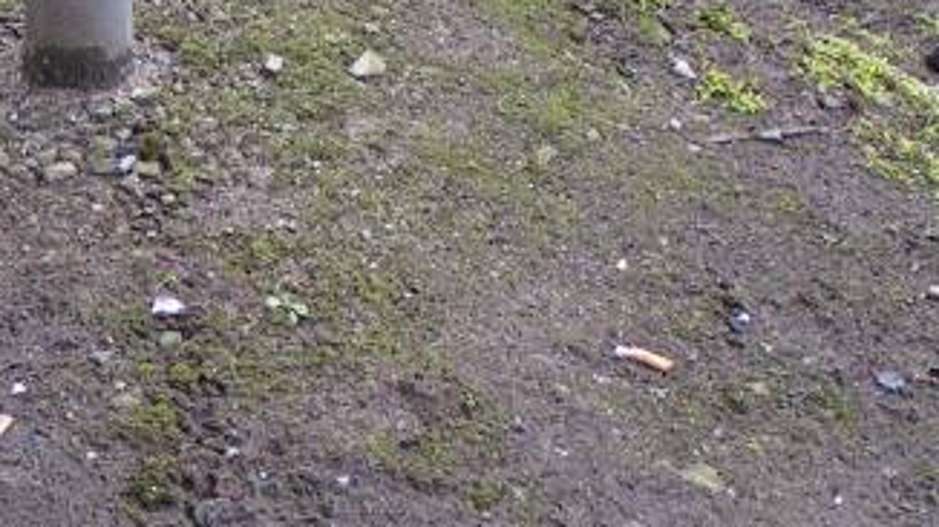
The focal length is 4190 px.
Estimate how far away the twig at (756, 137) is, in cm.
231.8
